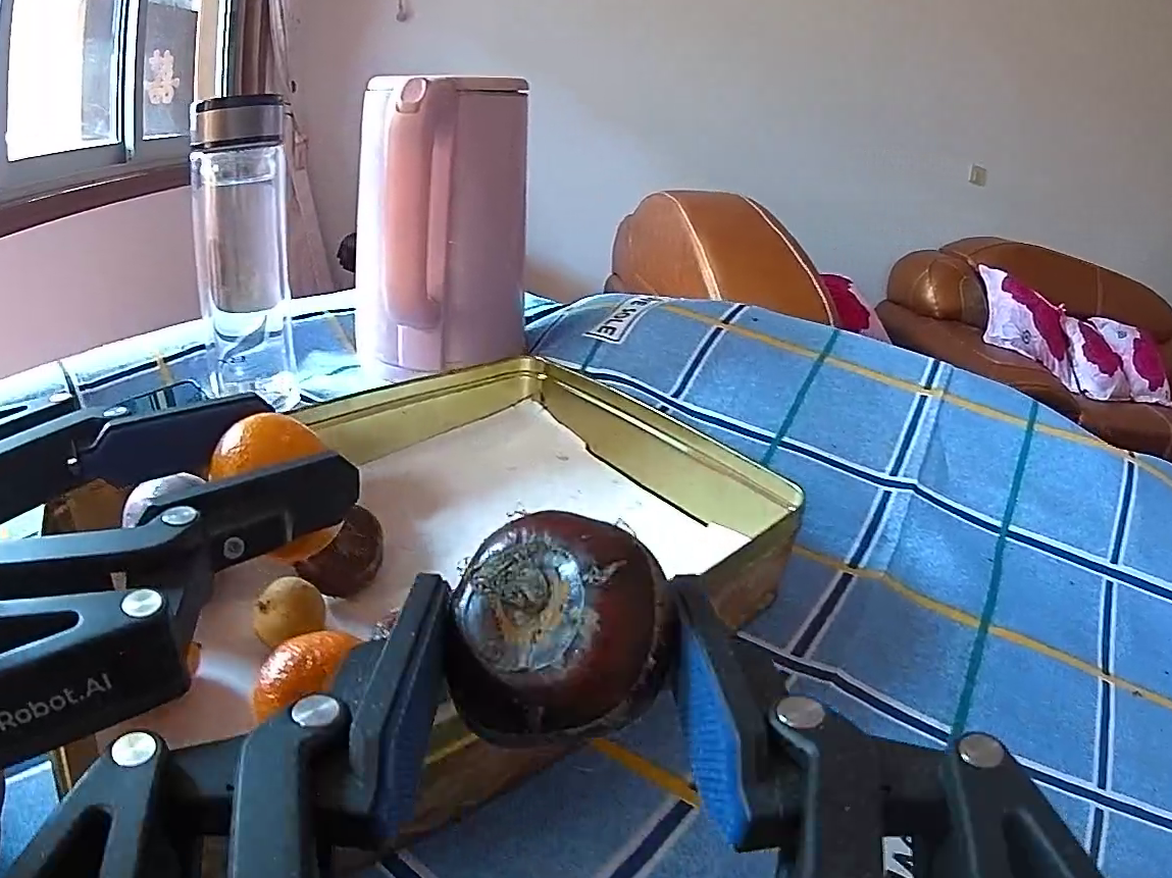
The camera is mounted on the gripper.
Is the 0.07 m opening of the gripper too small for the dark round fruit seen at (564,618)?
No

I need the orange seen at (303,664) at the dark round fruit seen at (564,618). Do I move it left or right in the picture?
Right

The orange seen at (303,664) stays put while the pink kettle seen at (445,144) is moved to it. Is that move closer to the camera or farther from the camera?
Closer

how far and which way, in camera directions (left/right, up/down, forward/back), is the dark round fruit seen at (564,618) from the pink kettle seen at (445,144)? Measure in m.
0.068 m to the right, then 0.206 m down, then 0.255 m back

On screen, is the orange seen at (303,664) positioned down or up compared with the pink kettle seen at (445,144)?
Down

